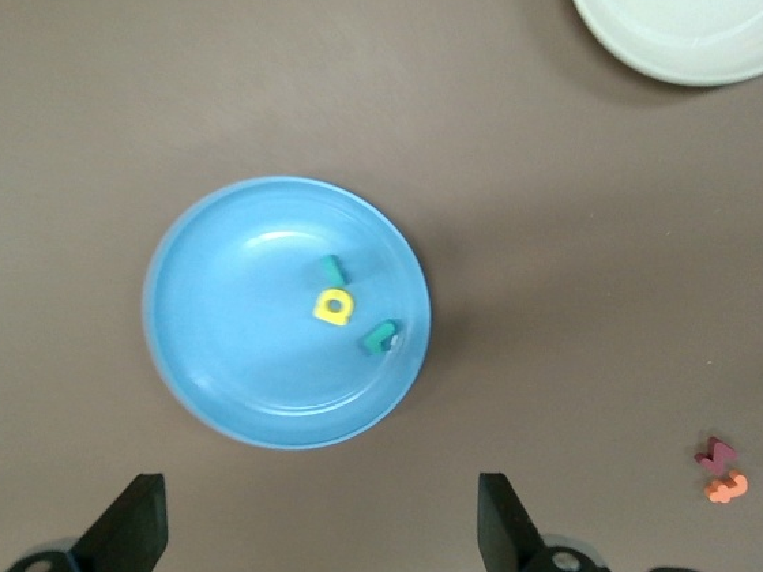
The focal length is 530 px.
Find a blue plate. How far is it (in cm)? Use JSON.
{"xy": [278, 377], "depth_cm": 39.5}
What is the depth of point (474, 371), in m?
0.398
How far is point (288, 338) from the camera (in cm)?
38.9
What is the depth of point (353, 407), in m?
0.393
